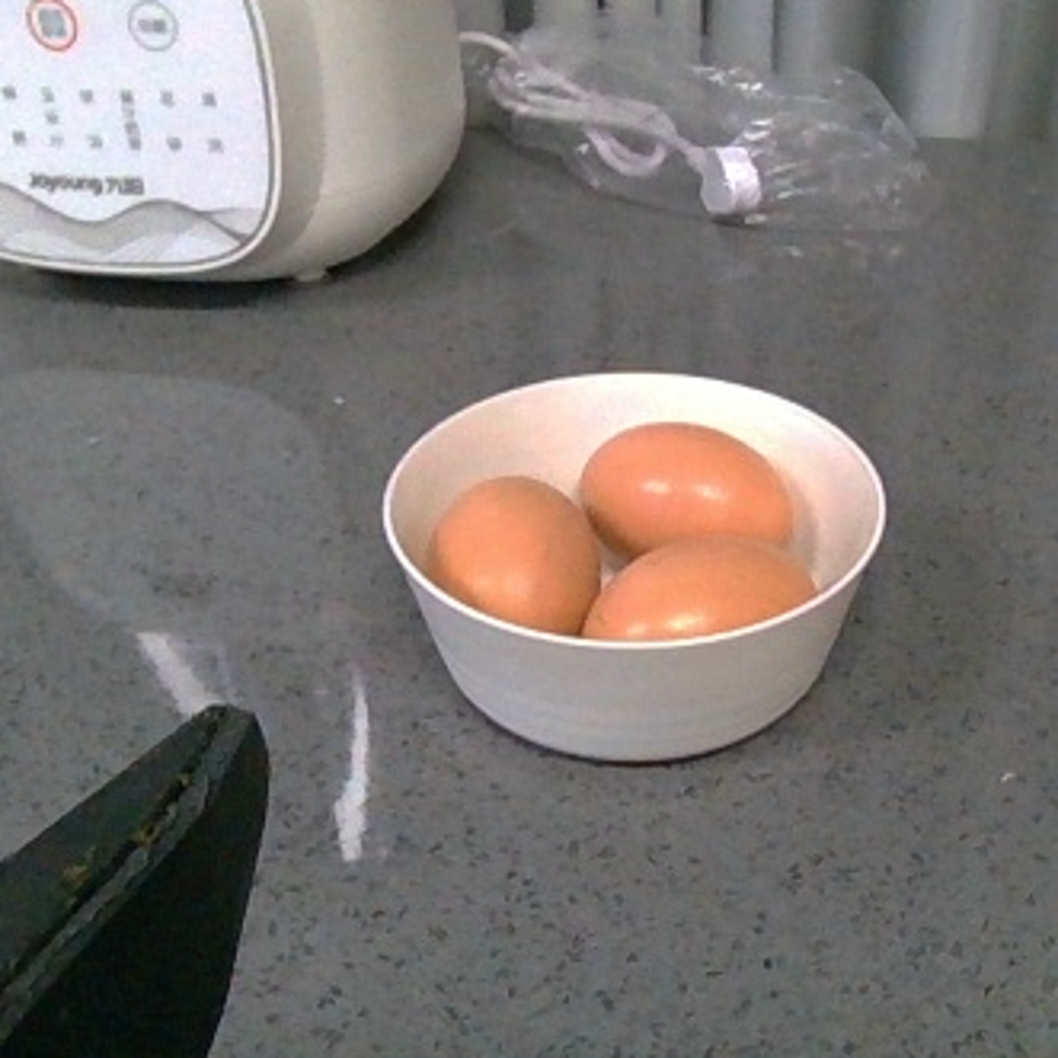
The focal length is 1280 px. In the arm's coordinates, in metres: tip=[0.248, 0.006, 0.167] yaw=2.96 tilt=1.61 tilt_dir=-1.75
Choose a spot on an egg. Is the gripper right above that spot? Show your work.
Egg: pixel (676, 484)
Where the gripper would land: below the image
Offset right in the image ≈ -0.005 m
Offset up in the image ≈ 0.203 m
Image right, in the arm's axes = (cos(yaw), sin(yaw)) = (cos(2.96), sin(2.96)) = (-0.984, 0.181)
Image up, in the arm's axes = (-sin(yaw), cos(yaw)) = (-0.181, -0.984)
Move = offset right × image right + offset up × image up = -0.005 × (-0.984, 0.181) + 0.203 × (-0.181, -0.984) = (-0.032, -0.201) m
New position = tip + move = (0.248, 0.006) + (-0.032, -0.201) = (0.216, -0.195) m
Distance to move = √((-0.032)² + (-0.201)²) = 0.204 m
Lined up (within 0.02 m)? 0.204 ≥ 0.02, so no
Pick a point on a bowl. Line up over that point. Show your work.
Bowl: pixel (589, 695)
Where the gripper would land: below the image
Offset right in the image ≈ -0.024 m
Offset up in the image ≈ 0.133 m
Image right, in the arm's axes = (cos(yaw), sin(yaw)) = (cos(2.96), sin(2.96)) = (-0.984, 0.181)
Image up, in the arm's axes = (-sin(yaw), cos(yaw)) = (-0.181, -0.984)
Move = offset right × image right + offset up × image up = -0.024 × (-0.984, 0.181) + 0.133 × (-0.181, -0.984) = (0.000, -0.135) m
New position = tip + move = (0.248, 0.006) + (0.000, -0.135) = (0.248, -0.129) m
Distance to move = √(0.000² + (-0.135)²) = 0.135 m
Lined up before moving (within 0.02 m)? 0.135 ≥ 0.02, so no
